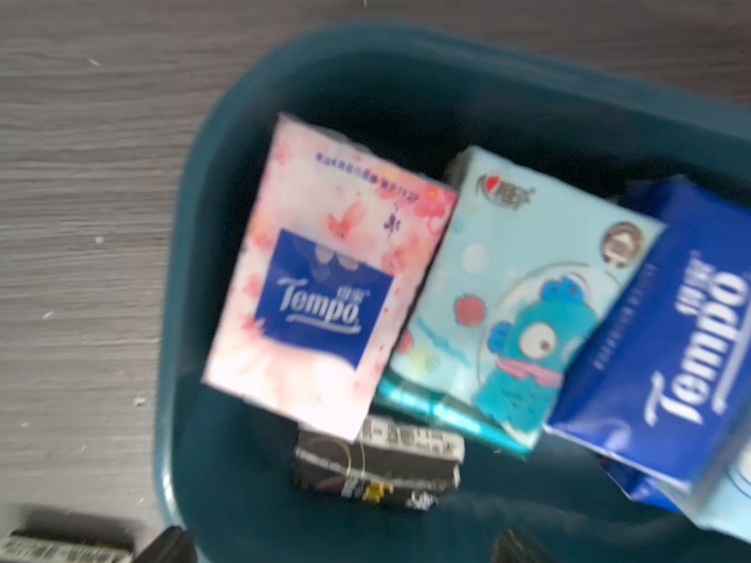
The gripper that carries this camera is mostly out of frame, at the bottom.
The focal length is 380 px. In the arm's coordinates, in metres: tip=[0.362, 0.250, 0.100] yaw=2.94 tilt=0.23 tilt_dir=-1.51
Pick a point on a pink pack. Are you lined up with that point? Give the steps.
Pink pack: at (327, 278)
Going straight down, the gripper lands at: (366, 444)
Error right in the image ≈ -0.010 m
Error up in the image ≈ 0.059 m
Image right, in the arm's axes = (cos(yaw), sin(yaw)) = (cos(2.94), sin(2.94)) = (-0.980, 0.200)
Image up, in the arm's axes = (-sin(yaw), cos(yaw)) = (-0.200, -0.980)
Move = error right * image right + error up * image up = -0.010 * (-0.980, 0.200) + 0.059 * (-0.200, -0.980) = (-0.002, -0.060) m
New position = tip + move = (0.362, 0.250) + (-0.002, -0.060) = (0.360, 0.190) m
Length of the move = sqrt((-0.002)^2 + (-0.060)^2) = 0.060 m
Lined up (within 0.02 m)? 0.060 >= 0.02, so no
